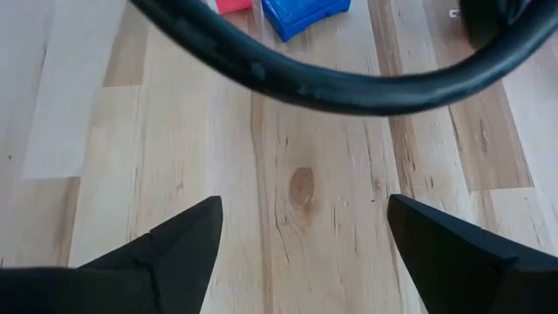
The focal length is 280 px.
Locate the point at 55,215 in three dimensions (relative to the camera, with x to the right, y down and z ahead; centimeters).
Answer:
(-15.8, 3.9, 19.2)

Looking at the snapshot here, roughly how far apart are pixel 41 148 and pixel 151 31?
12.2 cm

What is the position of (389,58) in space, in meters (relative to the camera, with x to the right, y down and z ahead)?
(0.081, -0.077, 0.217)

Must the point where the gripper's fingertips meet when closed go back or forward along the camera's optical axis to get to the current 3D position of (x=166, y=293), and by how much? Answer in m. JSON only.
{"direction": "back", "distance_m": 0.045}

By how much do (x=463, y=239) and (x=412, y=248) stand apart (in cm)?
2.3

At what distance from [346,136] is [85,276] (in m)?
0.179

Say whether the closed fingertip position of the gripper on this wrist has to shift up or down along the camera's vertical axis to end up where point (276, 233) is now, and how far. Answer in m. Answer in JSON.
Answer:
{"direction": "down", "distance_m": 0.031}

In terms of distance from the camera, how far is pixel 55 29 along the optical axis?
0.234m

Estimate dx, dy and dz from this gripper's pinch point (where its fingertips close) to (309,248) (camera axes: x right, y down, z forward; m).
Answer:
(0.005, 0.039, 0.072)

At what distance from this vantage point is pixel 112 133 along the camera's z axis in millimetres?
208

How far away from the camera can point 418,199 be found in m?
0.187

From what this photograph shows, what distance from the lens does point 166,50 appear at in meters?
0.226

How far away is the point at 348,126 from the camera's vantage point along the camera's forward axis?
203mm

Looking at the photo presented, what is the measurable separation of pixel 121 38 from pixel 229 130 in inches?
4.91

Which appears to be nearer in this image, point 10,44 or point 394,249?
point 394,249

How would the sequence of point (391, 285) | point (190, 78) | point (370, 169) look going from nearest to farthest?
point (391, 285) < point (370, 169) < point (190, 78)

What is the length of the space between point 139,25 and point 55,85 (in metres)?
0.081

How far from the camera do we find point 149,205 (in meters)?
0.192

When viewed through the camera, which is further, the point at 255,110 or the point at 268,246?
the point at 255,110

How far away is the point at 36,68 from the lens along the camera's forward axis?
0.225 meters

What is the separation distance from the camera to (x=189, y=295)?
7.6 cm

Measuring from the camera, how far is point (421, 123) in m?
0.202

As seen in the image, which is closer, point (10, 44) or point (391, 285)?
point (391, 285)

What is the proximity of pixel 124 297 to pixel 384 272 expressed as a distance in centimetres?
16.2

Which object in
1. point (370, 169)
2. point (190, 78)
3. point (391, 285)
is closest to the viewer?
point (391, 285)

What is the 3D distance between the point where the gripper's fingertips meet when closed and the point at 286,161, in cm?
9.0

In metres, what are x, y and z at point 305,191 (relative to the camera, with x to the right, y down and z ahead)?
(0.014, 0.023, 0.191)
